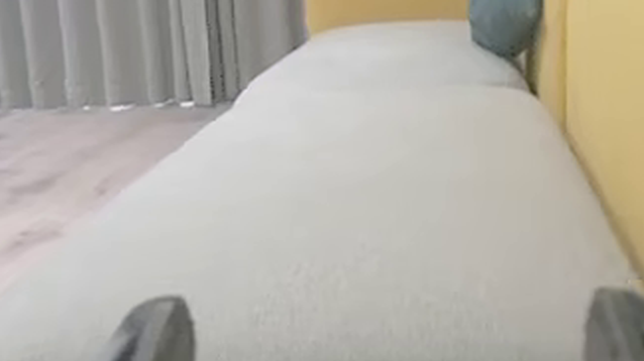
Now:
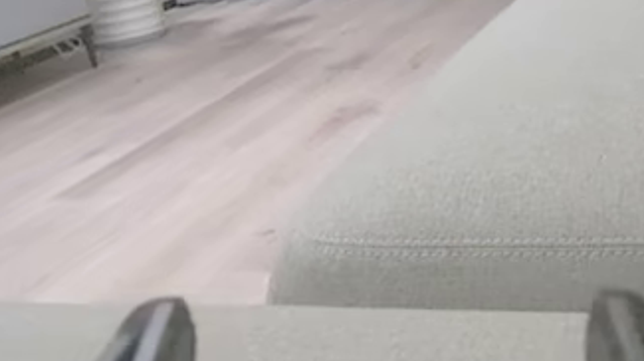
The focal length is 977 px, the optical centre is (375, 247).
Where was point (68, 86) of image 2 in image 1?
out of view
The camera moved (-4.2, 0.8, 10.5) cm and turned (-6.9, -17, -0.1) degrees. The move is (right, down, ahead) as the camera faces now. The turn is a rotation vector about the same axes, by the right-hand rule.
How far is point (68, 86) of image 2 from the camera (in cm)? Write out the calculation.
Same point in image 1: out of view, so can't triangulate
Estimated depth ≈ 301.6 cm
